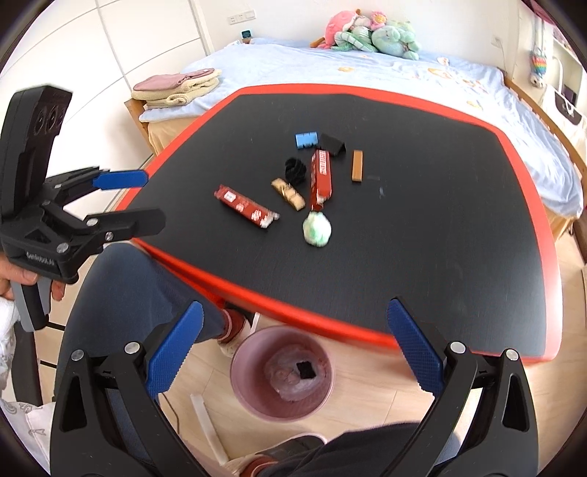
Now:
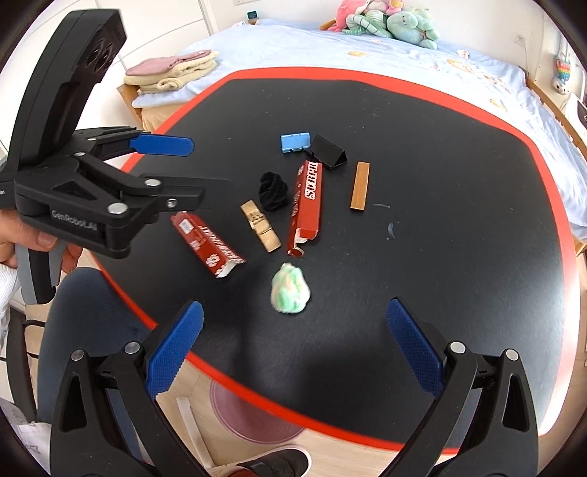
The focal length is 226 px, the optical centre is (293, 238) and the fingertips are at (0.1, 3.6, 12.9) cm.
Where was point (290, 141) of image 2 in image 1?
[302, 139]
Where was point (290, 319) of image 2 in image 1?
[318, 251]
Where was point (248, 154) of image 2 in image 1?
[270, 149]
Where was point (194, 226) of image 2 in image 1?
[237, 196]
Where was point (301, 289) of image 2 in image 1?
[326, 225]
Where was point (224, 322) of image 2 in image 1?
[269, 258]
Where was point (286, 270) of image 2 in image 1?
[313, 215]
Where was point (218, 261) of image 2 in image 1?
[261, 215]
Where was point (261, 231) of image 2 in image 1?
[290, 196]
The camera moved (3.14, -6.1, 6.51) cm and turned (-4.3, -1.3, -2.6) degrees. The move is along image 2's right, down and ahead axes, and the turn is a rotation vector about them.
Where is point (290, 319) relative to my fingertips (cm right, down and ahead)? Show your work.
Same point in image 1: (318, 251)
Lens distortion: small
Corrected for the turn = (318, 251) rotated by (4.3, 1.3, 2.6) degrees = (323, 235)
Parallax in y = 235 - 319 = -84 px
Pixels from centre = 235 - 238 = -3 px
Depth = (focal length × move down - pixels from centre × move ahead) / parallax = (226 × (-6.1) - (-3) × 6.51) / (-84) = (-1378.6 - (-19.53)) / (-84) = -1359.07 / (-84) = 16.2 cm
Right of the camera ≈ -0.2 cm
Down from the camera ≈ 6.1 cm
From the fingertips = (right, down, depth) - fingertips = (-0.2, 6.1, 16.2) - (0.1, 3.6, 12.9) = (-0.3, 2.5, 3.3) cm
Between the fingers? no
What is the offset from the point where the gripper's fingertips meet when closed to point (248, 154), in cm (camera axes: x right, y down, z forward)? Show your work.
Same point in image 1: (270, 149)
Lens distortion: small
Corrected for the turn = (270, 149) rotated by (4.3, 1.3, 2.6) degrees = (279, 128)
Parallax in x = 279 - 248 = 31 px
Pixels from centre = 279 - 293 = -14 px
Depth = (focal length × move right - pixels from centre × move ahead) / parallax = (226 × 3.14 - (-14) × 6.51) / 31 = (709.64 - (-91.14)) / 31 = 800.78 / 31 = 25.8 cm
Right of the camera ≈ -5.4 cm
Down from the camera ≈ -10.2 cm
From the fingertips = (right, down, depth) - fingertips = (-5.4, -10.2, 25.8) - (0.1, 3.6, 12.9) = (-5.5, -13.8, 12.9) cm
Between the fingers? no
